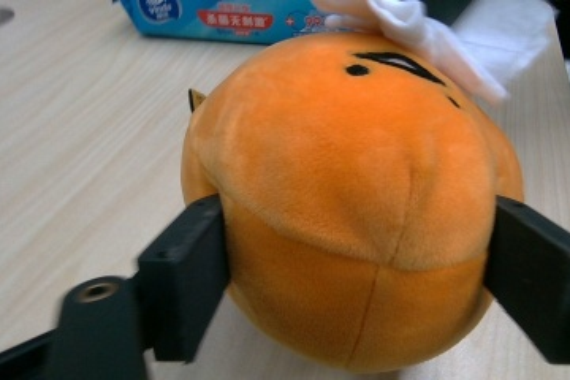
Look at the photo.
How wide does the orange plush measure in meters? Answer in JSON.
Answer:
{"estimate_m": 0.090}
For this image, determine the depth of the orange plush. Measure in meters. Answer in JSON.
Answer:
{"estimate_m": 0.071}
